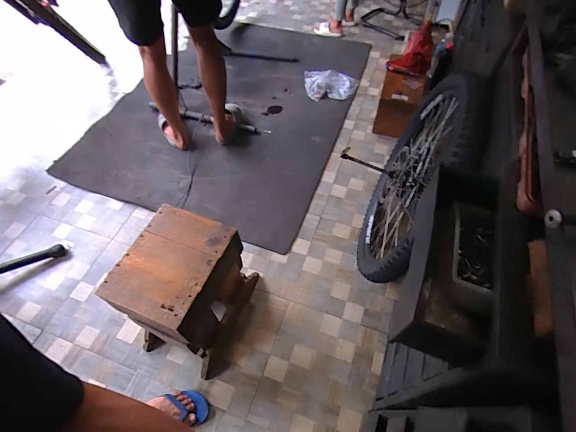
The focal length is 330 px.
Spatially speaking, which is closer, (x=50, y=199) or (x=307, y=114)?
(x=50, y=199)

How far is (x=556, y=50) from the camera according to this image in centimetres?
53.1

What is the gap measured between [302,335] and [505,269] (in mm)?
791

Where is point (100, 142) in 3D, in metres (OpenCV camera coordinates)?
(-0.973, -0.380, 1.696)

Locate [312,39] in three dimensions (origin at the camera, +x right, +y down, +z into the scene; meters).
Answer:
(0.162, -1.184, 2.204)

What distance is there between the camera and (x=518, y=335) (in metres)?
0.407

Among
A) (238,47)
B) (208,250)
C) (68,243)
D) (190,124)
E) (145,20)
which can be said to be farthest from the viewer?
(238,47)

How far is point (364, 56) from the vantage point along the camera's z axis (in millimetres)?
2142

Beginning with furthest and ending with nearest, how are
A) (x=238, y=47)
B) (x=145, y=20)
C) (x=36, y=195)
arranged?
(x=238, y=47)
(x=36, y=195)
(x=145, y=20)

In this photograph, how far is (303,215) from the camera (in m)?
1.434

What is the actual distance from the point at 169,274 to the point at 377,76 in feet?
5.690

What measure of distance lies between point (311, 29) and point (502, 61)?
1732mm

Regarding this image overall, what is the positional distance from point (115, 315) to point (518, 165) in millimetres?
1287

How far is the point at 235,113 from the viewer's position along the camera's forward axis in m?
1.678

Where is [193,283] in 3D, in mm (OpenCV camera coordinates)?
(-241, 172, 832)

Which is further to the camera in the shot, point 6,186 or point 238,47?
point 238,47

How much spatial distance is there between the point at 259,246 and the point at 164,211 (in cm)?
47.2

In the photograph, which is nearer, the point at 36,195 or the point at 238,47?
the point at 36,195

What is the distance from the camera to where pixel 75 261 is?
52.07 inches

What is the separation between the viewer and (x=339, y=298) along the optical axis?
1.207 metres

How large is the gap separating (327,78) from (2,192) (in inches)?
67.18

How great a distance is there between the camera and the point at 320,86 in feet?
5.992

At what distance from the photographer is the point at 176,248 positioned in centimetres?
89.4
